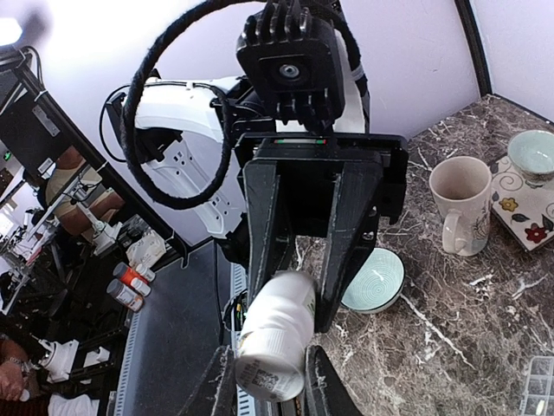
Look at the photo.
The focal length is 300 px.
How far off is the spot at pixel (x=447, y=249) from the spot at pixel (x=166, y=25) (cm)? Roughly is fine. 66cm
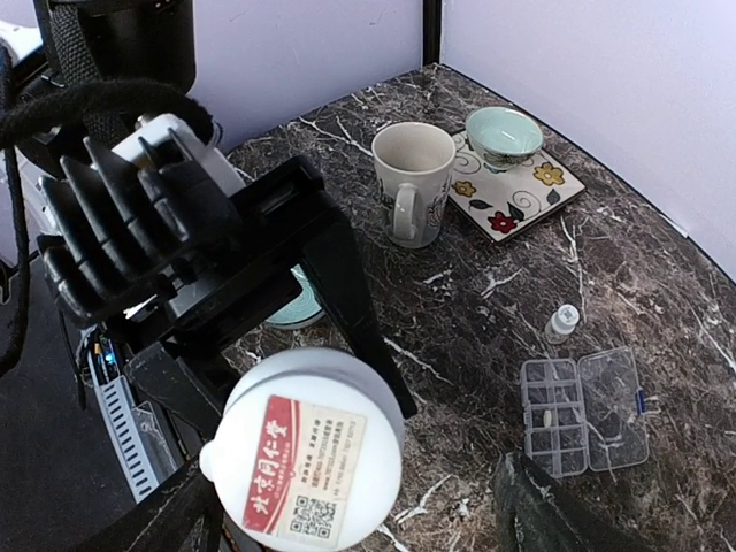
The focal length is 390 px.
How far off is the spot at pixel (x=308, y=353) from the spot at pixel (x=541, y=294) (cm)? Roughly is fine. 43cm
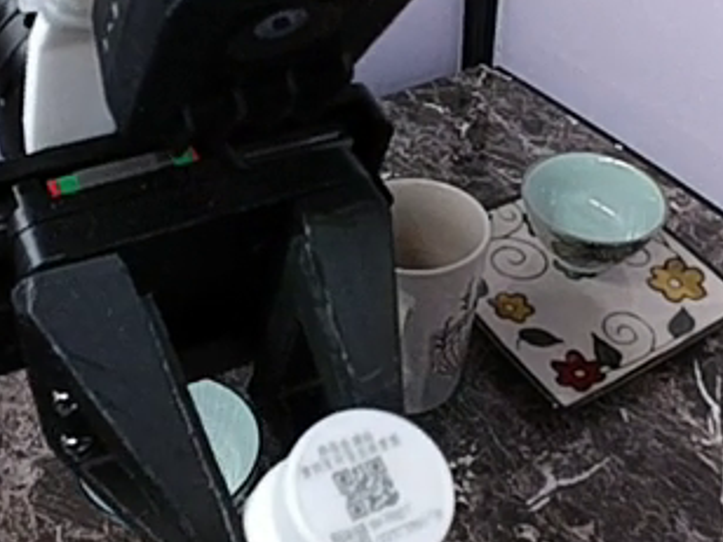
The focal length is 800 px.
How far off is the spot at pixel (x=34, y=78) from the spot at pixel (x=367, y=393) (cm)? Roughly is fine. 8cm
